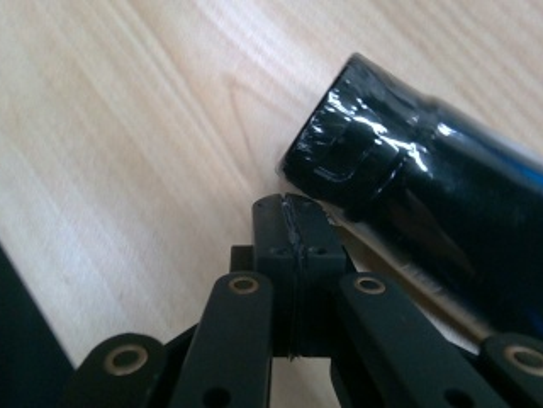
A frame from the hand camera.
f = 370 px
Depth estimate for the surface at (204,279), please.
121 mm
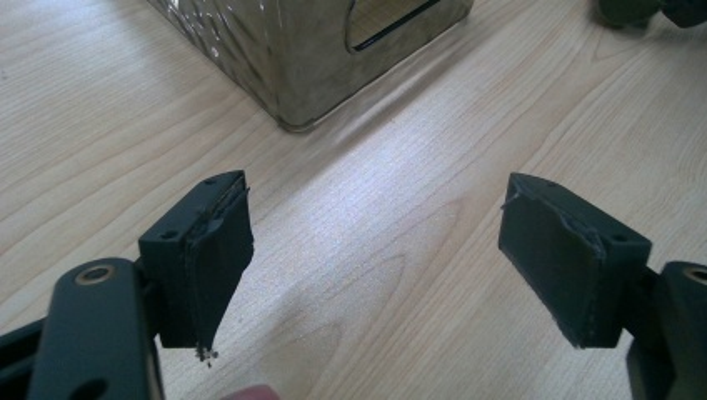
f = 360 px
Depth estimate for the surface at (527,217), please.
94 mm
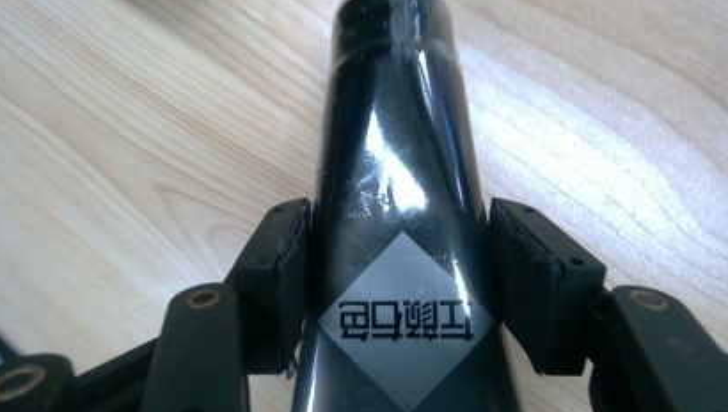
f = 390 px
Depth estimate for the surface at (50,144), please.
170 mm
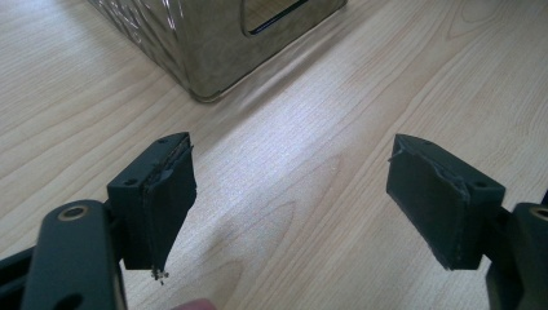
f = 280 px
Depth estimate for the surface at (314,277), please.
132 mm
